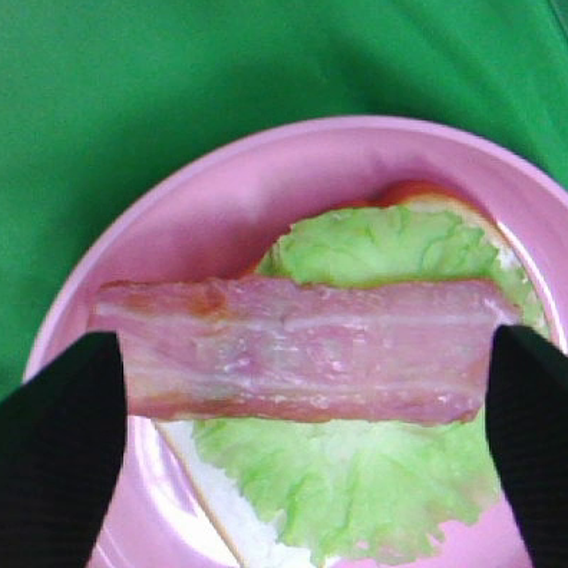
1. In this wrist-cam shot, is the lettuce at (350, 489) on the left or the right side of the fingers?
Right
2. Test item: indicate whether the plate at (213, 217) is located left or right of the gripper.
Left
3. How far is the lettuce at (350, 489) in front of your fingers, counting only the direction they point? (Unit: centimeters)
8.3 centimeters
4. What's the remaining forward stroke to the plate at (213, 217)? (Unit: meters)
0.113 meters
